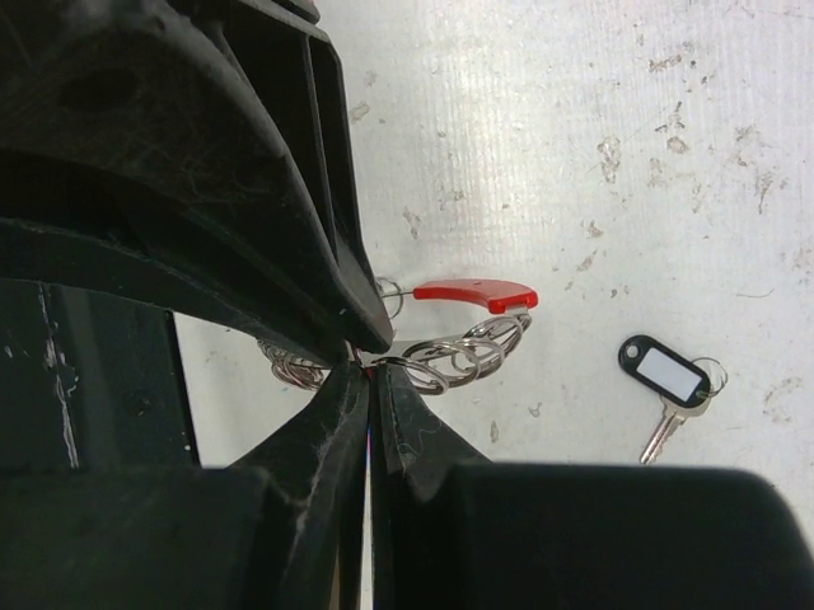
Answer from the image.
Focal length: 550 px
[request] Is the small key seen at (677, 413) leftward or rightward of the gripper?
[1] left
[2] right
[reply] 2
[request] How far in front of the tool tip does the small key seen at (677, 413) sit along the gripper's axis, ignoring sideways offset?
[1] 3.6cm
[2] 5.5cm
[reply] 2
